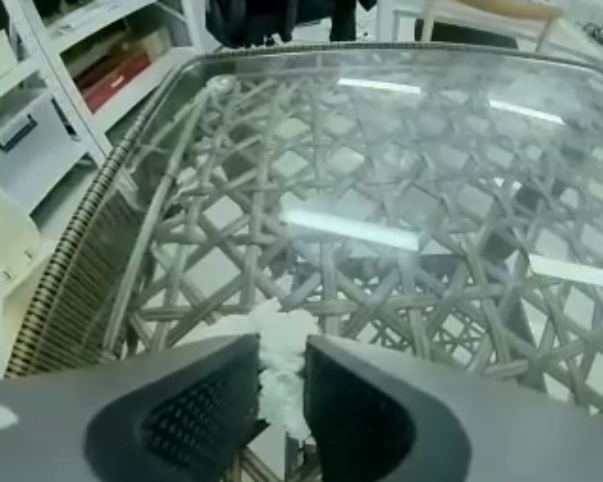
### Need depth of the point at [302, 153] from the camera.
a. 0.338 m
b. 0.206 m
b

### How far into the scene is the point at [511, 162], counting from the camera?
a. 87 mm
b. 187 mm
b

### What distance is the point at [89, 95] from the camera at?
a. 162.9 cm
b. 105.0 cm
b

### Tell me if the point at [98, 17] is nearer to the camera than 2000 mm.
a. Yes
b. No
a

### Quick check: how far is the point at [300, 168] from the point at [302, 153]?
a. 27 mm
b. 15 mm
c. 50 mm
b

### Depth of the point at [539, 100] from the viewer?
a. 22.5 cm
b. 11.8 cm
a

